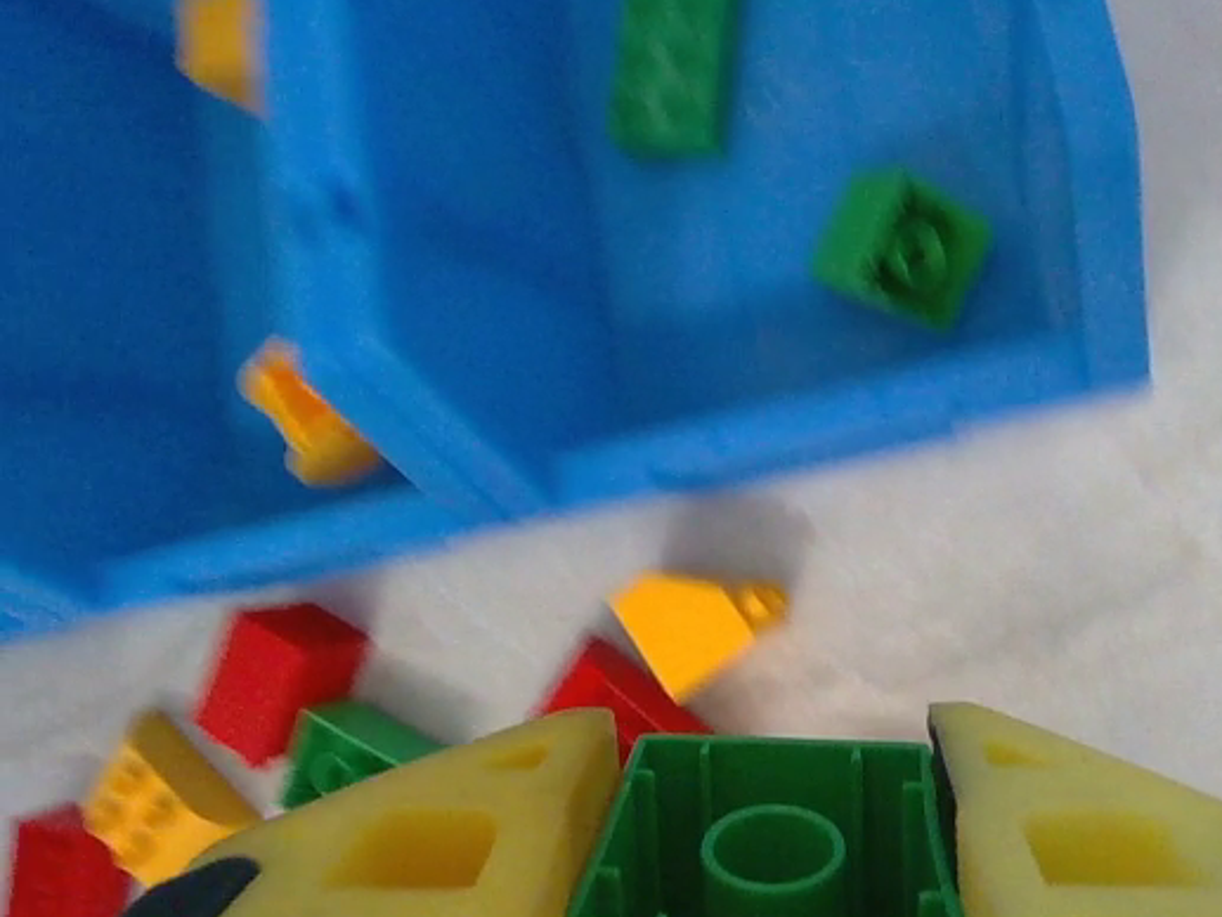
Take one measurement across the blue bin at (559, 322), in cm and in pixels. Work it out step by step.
Physical size ≈ 16.4 cm
Edge pixels: (275, 189), (1125, 90)
Size in pixels = √((1125 - 275)² + (189 - 90)²) = 856 px
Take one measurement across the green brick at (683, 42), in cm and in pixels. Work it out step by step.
Physical size ≈ 3.4 cm
Edge pixels: (621, 35), (733, 48)
Size in pixels = √((733 - 621)² + (48 - 35)²) = 113 px
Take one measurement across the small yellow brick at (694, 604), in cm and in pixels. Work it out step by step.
Physical size ≈ 2.7 cm
Edge pixels: (670, 574), (736, 657)
Size in pixels = √((736 - 670)² + (657 - 574)²) = 106 px
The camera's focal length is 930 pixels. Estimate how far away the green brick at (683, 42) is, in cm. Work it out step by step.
Distance = focal length × physical size / size in pixels = 930 × 3.4 / 113 = 28.0 cm
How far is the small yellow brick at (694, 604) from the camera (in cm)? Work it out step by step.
Distance = focal length × physical size / size in pixels = 930 × 2.7 / 106 = 23.7 cm
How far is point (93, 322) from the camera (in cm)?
29.3
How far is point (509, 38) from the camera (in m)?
0.271
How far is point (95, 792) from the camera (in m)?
0.312
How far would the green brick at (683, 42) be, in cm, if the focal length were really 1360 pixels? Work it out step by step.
Distance = focal length × physical size / size in pixels = 1360 × 3.4 / 113 = 40.9 cm
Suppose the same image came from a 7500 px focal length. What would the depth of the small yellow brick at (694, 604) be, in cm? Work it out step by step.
Distance = focal length × physical size / size in pixels = 7500 × 2.7 / 106 = 191.0 cm
